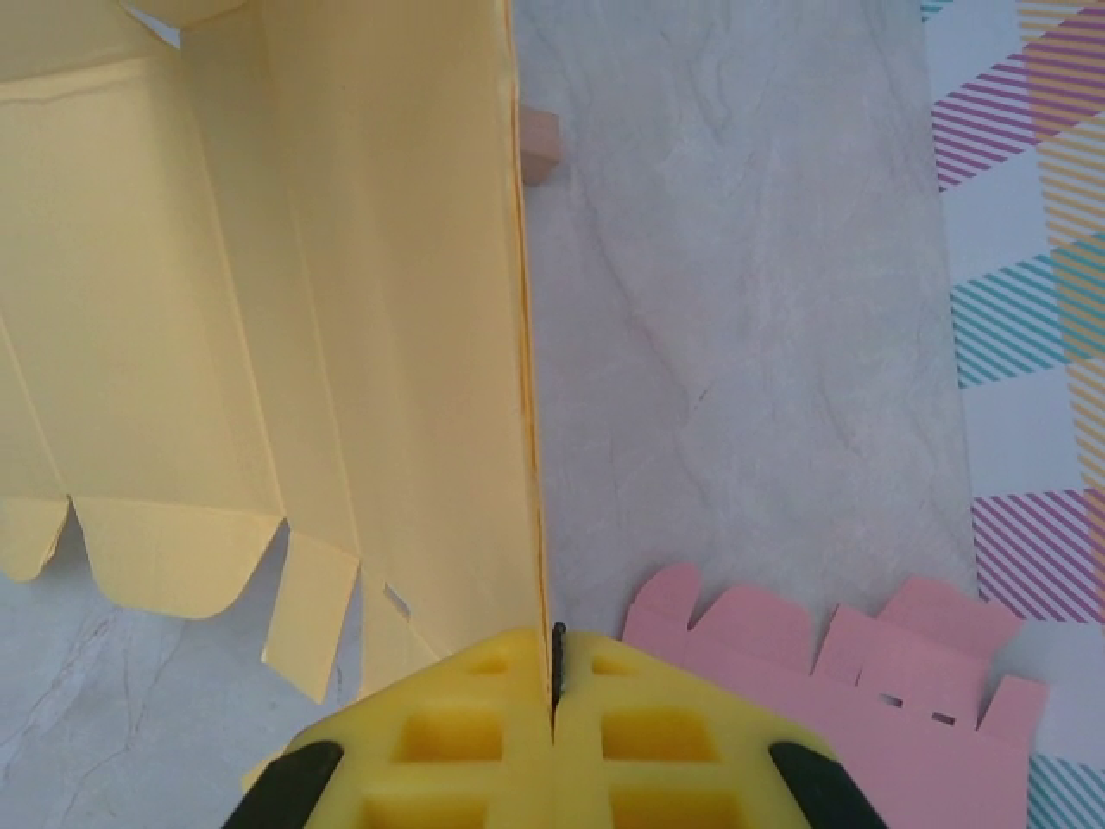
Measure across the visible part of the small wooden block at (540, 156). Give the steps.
Actual size ≈ 3.8 cm
Edge pixels: (538, 112), (542, 182)
Size in pixels = √((542 - 538)² + (182 - 112)²) = 70 px
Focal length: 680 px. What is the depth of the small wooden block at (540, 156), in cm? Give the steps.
Distance from the camera = focal length · actual size / size in pixels = 680 · 3.8 / 70 = 36.9 cm
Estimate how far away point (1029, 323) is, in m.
0.497
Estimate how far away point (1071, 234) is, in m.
0.480
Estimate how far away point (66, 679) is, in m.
0.267
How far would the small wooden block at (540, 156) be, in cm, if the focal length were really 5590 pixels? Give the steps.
Distance from the camera = focal length · actual size / size in pixels = 5590 · 3.8 / 70 = 303.5 cm
